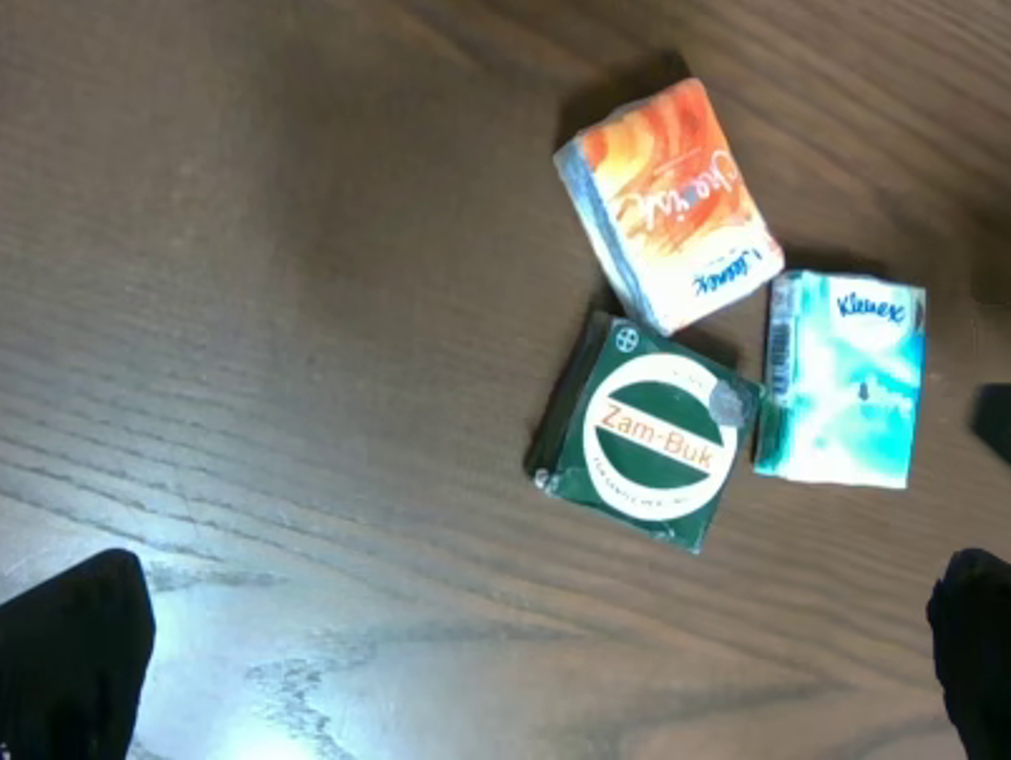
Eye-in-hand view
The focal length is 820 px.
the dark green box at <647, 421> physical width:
2.6 inches.
